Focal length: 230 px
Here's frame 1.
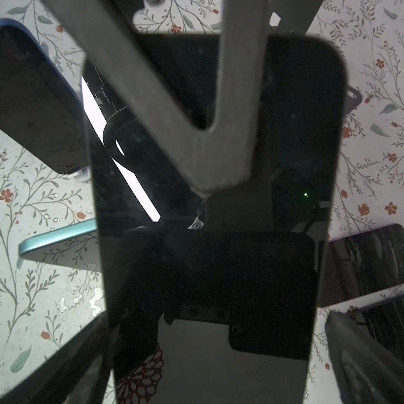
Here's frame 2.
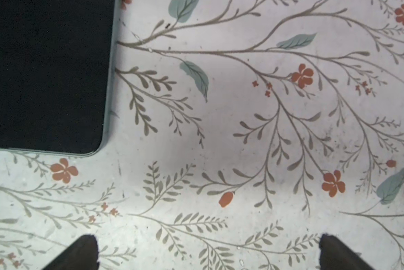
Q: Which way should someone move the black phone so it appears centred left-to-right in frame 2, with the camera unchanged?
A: Right
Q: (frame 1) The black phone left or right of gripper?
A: Right
